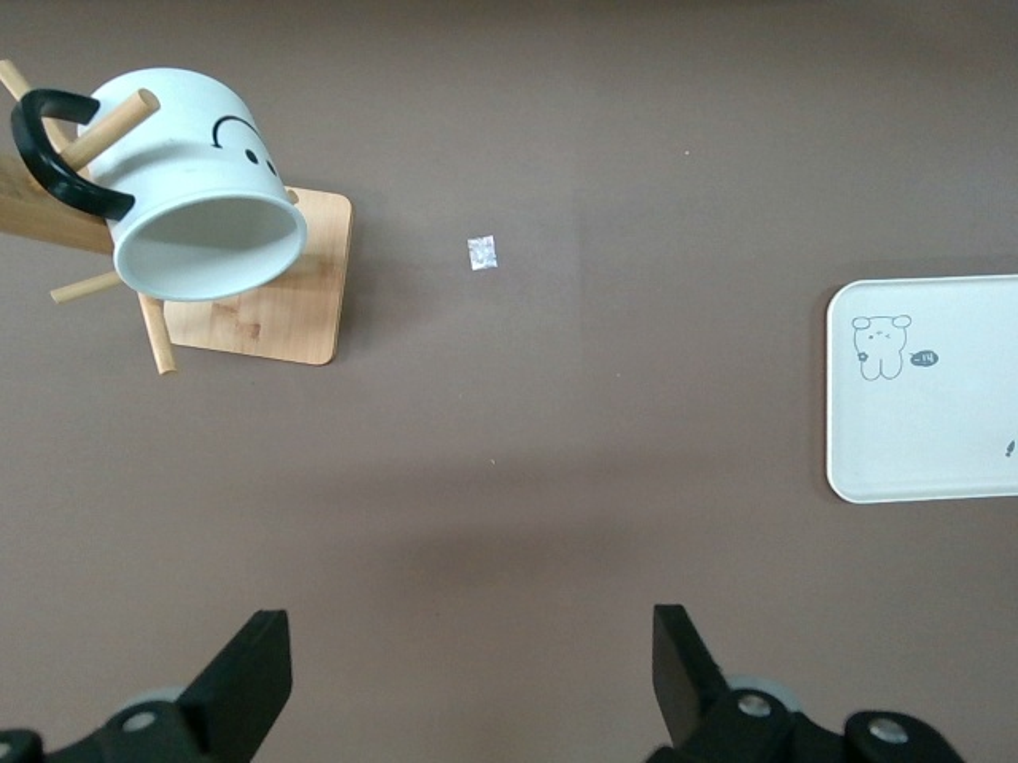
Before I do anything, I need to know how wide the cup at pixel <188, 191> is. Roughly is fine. 84 mm.
